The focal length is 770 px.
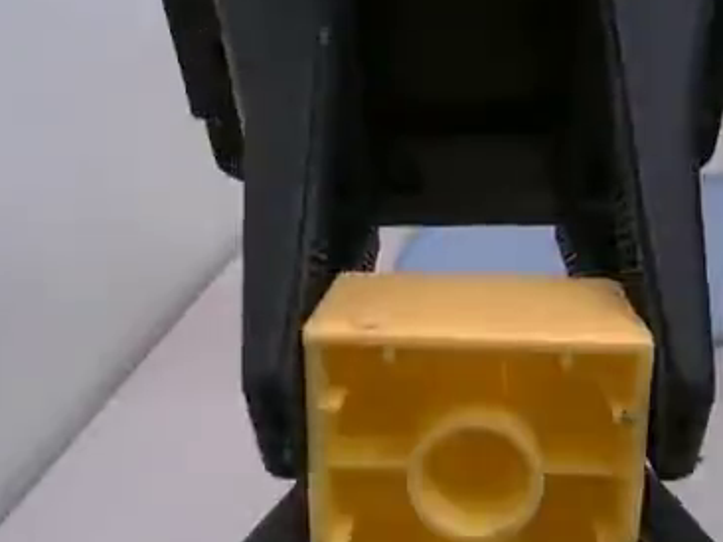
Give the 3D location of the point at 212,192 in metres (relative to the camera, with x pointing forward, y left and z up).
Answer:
(0.751, 0.138, 0.074)

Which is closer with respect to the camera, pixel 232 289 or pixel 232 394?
pixel 232 394

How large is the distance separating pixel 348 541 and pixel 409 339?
0.021 m

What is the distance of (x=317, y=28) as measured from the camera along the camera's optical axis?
3.61 inches

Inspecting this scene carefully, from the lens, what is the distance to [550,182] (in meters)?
0.138

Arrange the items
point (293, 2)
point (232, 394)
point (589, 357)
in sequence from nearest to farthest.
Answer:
1. point (589, 357)
2. point (293, 2)
3. point (232, 394)

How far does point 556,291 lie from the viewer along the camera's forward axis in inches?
3.13

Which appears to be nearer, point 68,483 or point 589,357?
point 589,357

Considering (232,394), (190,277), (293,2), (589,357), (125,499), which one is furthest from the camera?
(190,277)

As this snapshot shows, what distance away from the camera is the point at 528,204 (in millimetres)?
141

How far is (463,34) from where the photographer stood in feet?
0.406

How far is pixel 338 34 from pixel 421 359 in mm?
49

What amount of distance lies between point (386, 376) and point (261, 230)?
0.020m

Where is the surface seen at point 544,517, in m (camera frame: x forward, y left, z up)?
(0.074, -0.018, -0.024)

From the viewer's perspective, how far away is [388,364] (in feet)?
0.236

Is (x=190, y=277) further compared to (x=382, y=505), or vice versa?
(x=190, y=277)

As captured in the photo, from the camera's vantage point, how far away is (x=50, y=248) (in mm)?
570

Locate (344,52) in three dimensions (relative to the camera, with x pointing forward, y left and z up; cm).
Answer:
(10.4, 0.2, 2.9)

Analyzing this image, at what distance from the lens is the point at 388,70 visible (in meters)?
0.130

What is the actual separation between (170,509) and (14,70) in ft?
0.990

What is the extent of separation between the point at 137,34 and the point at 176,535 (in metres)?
0.392

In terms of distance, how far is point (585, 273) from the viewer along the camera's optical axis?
11.5 cm

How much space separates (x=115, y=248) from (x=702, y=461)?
1.502 ft
